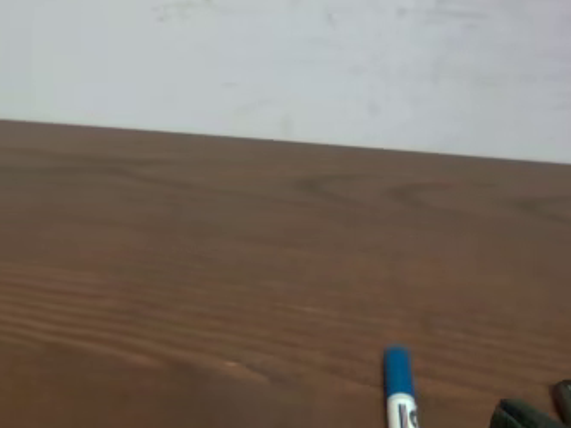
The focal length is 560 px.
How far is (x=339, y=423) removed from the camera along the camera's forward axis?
30.1cm

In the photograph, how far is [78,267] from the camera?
0.41 metres

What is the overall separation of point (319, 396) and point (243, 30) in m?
0.40

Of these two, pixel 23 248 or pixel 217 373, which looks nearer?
pixel 217 373

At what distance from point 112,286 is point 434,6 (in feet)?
1.30

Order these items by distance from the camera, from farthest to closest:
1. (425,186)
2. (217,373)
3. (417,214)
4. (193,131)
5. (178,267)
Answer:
(193,131), (425,186), (417,214), (178,267), (217,373)

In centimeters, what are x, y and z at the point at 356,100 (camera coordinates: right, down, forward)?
(7.3, -11.9, 60.4)

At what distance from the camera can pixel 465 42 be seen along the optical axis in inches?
22.17

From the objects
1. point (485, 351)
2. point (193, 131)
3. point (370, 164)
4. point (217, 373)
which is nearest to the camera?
point (217, 373)

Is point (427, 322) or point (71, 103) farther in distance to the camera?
point (71, 103)

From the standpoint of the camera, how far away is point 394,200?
527mm

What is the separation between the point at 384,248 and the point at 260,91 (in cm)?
24.9

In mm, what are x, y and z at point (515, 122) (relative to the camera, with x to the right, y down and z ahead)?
(230, -92, 597)

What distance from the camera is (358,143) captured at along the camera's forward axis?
2.062 feet

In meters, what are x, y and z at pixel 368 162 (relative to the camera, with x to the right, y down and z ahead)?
(0.084, -0.053, 0.596)

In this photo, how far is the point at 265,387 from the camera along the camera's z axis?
32.1cm

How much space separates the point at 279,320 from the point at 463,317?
12.4 cm

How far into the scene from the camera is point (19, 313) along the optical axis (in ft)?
1.19

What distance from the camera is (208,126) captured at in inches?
25.20

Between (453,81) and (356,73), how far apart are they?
9.5 centimetres

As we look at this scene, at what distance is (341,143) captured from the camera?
631 millimetres

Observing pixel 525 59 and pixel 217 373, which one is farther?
pixel 525 59

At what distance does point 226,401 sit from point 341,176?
1.003ft
